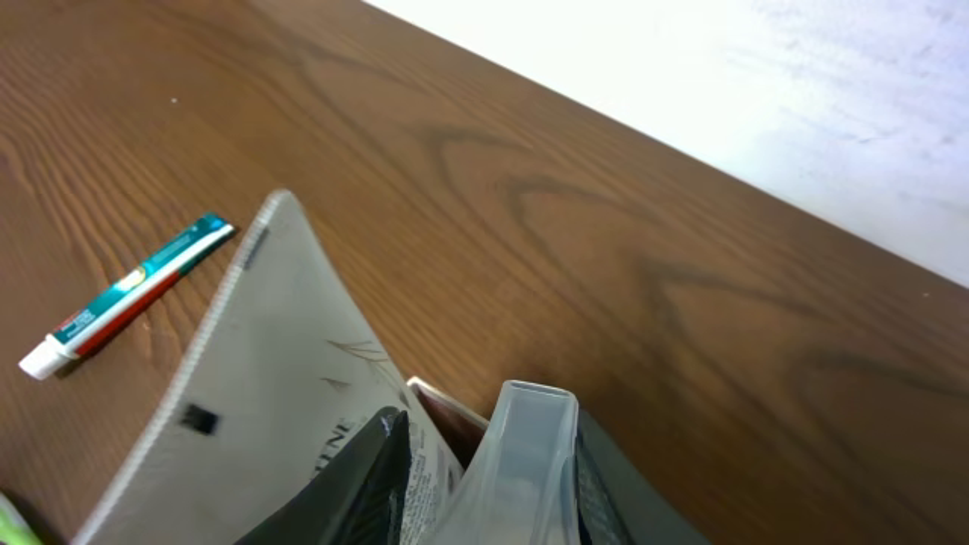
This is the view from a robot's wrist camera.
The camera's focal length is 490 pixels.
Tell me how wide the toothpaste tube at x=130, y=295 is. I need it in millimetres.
25 millimetres, roughly.

